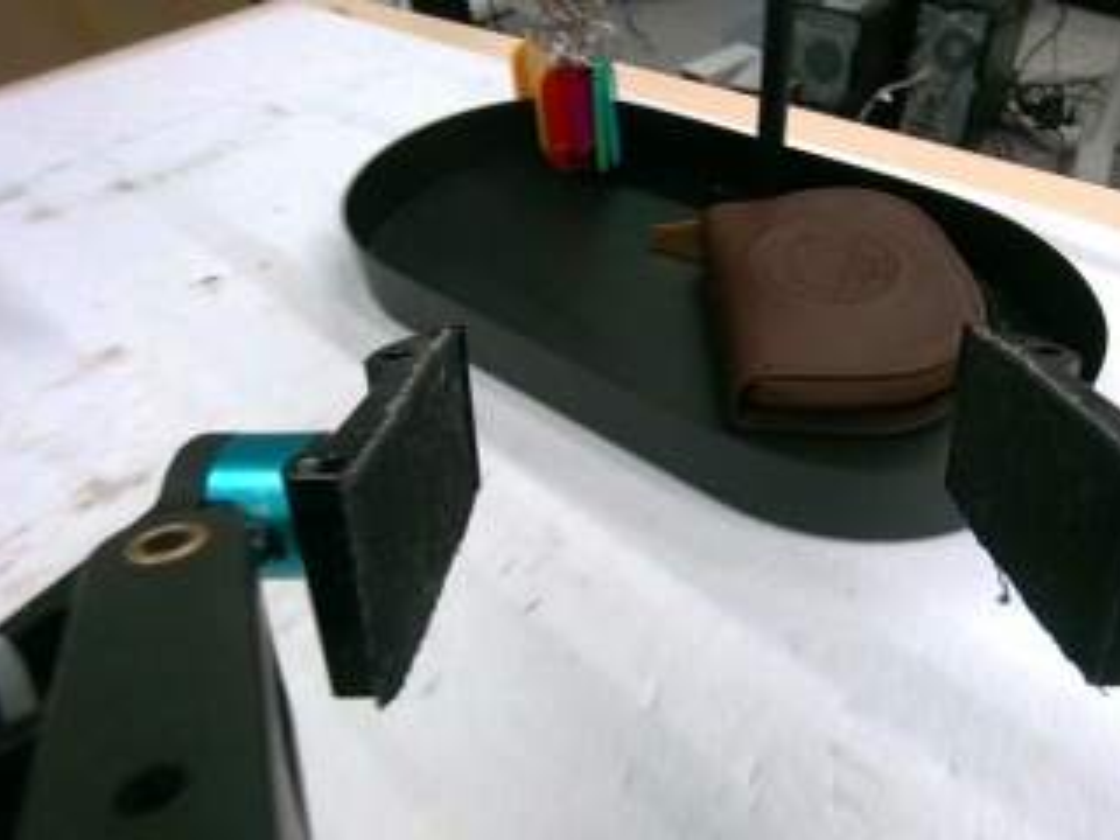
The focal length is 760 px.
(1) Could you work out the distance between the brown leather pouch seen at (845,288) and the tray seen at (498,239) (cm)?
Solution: I get 15.8 cm.
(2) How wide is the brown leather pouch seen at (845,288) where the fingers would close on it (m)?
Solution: Roughly 0.083 m.
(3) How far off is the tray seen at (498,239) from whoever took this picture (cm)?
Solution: Approximately 32.9 cm.
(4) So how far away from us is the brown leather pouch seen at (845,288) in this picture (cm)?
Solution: I'd estimate 24.4 cm.
